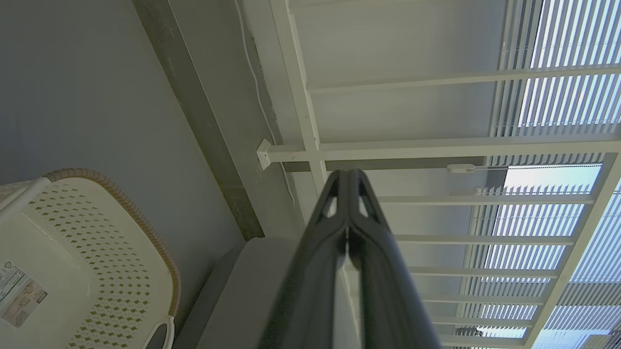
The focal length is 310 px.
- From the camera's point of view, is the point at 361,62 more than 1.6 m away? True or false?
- false
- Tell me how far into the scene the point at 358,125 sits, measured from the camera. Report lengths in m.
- 1.055 m or so.
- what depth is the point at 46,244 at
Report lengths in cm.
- Close to 43.0 cm.
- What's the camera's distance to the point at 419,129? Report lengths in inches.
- It's roughly 40.0 in from the lens.
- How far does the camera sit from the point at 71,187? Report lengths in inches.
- About 14.4 in from the camera.
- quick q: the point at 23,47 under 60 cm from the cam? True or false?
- true
